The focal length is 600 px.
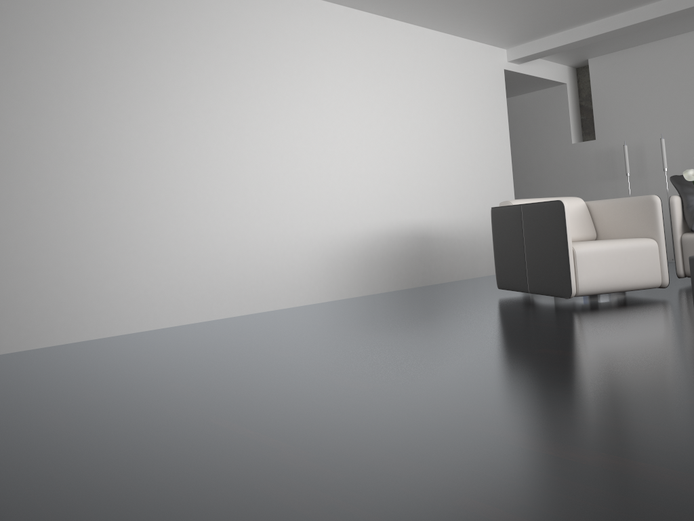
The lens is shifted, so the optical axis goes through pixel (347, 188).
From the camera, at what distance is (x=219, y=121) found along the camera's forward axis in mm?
4268

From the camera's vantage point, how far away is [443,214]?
5806 mm

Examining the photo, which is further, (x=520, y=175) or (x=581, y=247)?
(x=520, y=175)

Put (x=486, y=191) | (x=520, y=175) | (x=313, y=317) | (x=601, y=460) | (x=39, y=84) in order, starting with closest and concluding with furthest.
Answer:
(x=601, y=460)
(x=39, y=84)
(x=313, y=317)
(x=486, y=191)
(x=520, y=175)

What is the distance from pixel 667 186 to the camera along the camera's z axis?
647 centimetres

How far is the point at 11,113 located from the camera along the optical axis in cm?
339

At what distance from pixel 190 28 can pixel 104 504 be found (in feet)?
11.4

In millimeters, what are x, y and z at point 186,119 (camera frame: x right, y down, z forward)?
(-1106, -479, 4100)

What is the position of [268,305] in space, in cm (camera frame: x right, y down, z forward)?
(-58, 86, 439)

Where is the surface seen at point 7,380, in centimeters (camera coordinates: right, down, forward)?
(-146, 82, 257)

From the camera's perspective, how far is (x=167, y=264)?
3.91 m

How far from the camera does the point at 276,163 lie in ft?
15.0

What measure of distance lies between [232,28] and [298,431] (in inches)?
134

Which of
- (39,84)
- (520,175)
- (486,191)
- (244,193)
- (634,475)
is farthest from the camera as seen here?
(520,175)

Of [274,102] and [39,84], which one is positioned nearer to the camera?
[39,84]

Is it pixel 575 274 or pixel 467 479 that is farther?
pixel 575 274

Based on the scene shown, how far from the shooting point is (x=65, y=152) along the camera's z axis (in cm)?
356

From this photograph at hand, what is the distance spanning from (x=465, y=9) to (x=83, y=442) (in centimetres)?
482

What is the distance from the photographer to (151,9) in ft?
13.2

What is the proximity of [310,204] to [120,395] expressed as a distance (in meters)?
2.68

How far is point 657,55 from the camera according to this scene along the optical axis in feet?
22.5

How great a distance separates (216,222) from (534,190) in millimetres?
5155

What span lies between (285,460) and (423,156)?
444 cm
